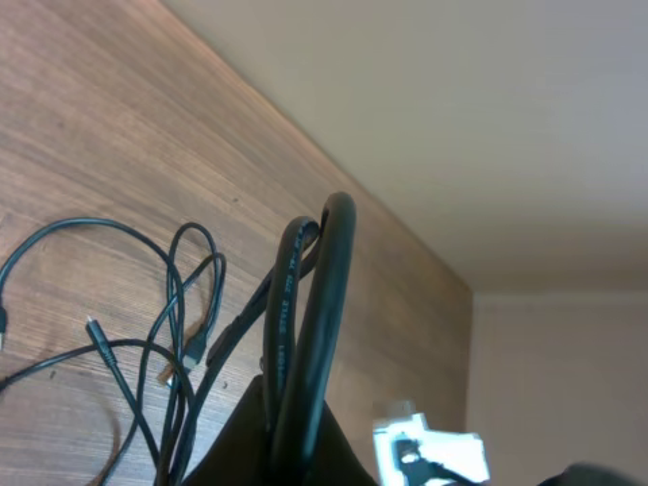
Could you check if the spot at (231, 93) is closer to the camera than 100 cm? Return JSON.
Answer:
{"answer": true}
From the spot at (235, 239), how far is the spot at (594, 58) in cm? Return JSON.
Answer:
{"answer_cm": 42.5}
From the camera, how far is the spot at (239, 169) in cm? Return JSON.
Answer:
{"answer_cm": 53.2}
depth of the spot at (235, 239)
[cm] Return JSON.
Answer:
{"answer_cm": 51.6}
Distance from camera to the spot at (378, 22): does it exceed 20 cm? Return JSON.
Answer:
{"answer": true}
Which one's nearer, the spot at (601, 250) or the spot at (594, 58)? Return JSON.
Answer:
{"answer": "spot at (594, 58)"}
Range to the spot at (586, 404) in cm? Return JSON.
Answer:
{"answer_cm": 87.6}
